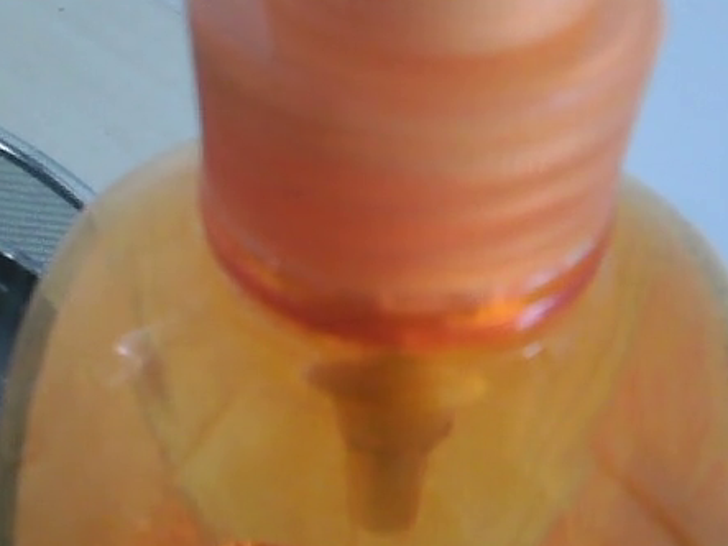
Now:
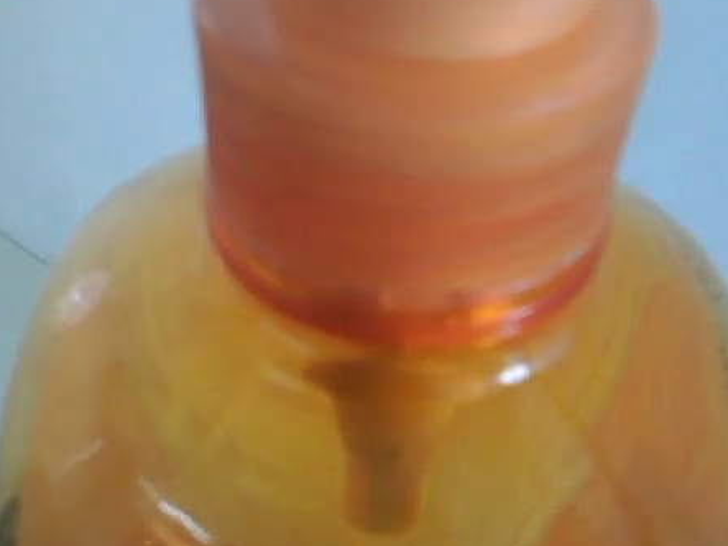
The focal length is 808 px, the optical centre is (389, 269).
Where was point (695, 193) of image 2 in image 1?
out of view
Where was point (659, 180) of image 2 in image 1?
out of view
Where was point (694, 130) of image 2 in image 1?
out of view
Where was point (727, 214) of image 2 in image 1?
out of view
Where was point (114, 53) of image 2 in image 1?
out of view
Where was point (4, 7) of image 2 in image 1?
out of view
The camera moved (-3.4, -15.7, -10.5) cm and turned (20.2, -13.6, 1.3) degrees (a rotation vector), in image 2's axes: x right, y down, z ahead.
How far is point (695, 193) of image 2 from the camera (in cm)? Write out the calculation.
In image 1: out of view, so can't triangulate
Depth ≈ 40.1 cm
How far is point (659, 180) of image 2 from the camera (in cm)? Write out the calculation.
In image 1: out of view, so can't triangulate
Depth ≈ 40.9 cm
